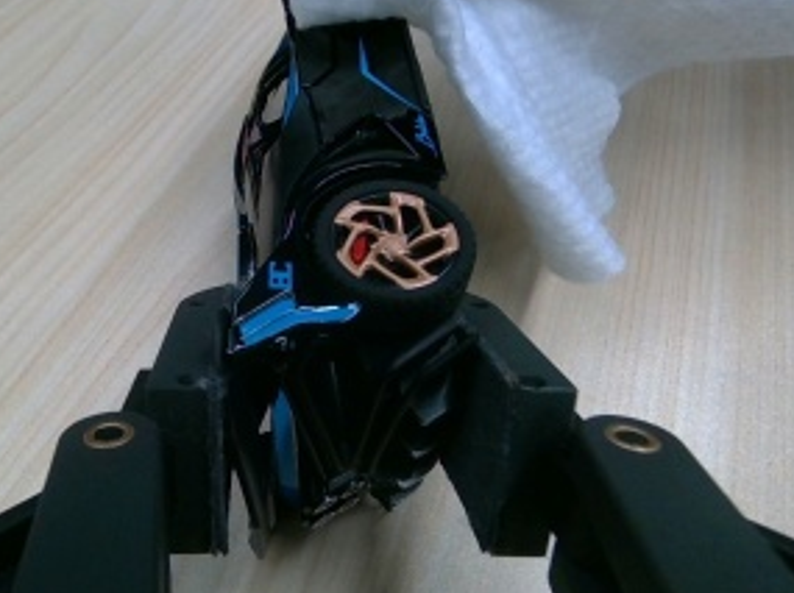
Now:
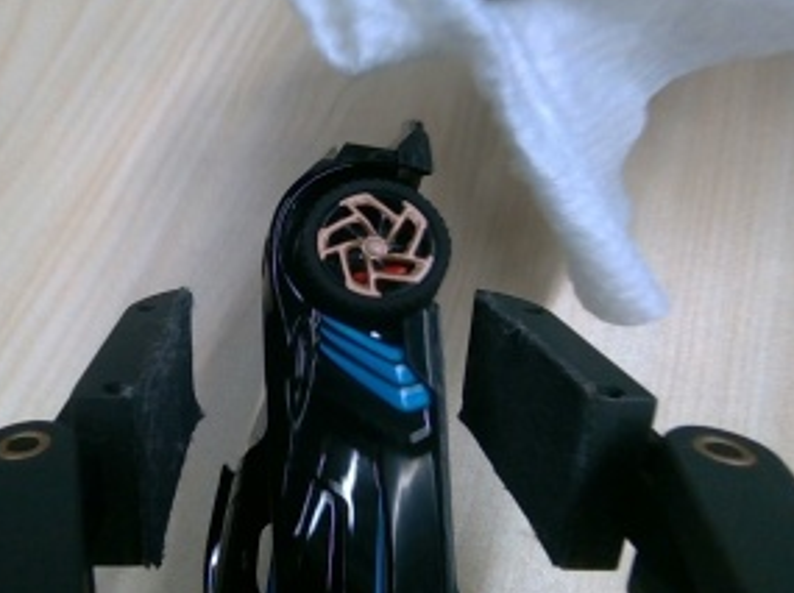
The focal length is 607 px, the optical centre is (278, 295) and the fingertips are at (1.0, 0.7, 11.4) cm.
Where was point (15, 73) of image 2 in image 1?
[67, 67]
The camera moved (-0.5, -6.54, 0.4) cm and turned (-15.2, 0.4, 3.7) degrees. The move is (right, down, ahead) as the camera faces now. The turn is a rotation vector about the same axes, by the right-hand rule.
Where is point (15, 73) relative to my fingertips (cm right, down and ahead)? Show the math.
In image 1: (67, 67)
Lens distortion: small
With the camera's turn undone = (67, 67) rotated by (15.2, -0.4, -3.7) degrees = (8, -126)
Disparity in y = -126 - 73 = -199 px
Pixels from centre = -126 - 295 = -421 px
Depth = (focal length * move down - pixels from centre * move ahead) / disparity = (607 * (-6.54) - (-421) * 0.4) / (-199) = (-3969.78 - (-168.4)) / (-199) = -3801.38 / (-199) = 19.1 cm
Right of the camera ≈ -8.4 cm
Down from the camera ≈ -7.1 cm
Offset = (right, down, depth) - fingertips = (-8.4, -7.1, 19.1) - (1.0, 0.7, 11.4) = (-9.4, -7.8, 7.7) cm
Between the fingers? no
